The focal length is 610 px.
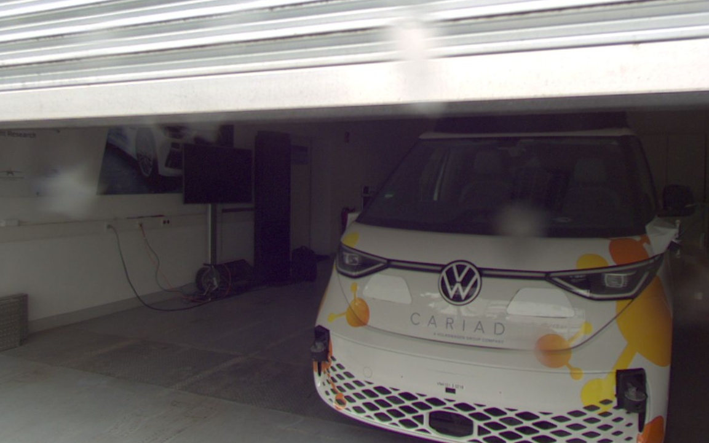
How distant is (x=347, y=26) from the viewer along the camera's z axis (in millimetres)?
1707

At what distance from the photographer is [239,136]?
184cm

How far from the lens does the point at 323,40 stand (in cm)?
178

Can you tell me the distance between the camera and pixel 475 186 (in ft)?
16.6

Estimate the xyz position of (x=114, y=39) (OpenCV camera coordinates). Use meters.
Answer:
(-0.82, -0.61, 2.09)

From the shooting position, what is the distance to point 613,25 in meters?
1.29

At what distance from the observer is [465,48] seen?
4.52 feet

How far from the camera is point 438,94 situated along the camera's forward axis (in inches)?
66.0

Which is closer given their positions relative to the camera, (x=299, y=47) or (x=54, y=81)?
(x=299, y=47)

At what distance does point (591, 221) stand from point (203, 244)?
228 inches

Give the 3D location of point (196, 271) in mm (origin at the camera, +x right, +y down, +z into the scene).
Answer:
(-2008, 604, 7901)

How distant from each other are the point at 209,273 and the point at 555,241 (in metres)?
5.53

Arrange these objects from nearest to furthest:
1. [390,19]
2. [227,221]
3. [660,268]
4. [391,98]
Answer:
[390,19] < [391,98] < [660,268] < [227,221]

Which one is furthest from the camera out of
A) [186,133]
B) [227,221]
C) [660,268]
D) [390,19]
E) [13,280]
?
[227,221]

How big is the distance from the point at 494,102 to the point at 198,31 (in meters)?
0.87

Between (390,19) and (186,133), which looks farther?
(186,133)

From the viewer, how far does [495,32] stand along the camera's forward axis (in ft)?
4.48

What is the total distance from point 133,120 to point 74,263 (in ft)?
15.5

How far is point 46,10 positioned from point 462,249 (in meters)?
2.05

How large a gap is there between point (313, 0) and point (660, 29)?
0.81 m

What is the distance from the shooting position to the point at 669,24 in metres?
1.21

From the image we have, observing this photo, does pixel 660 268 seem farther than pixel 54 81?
Yes

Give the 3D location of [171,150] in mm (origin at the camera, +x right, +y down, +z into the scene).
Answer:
(-575, -219, 1939)
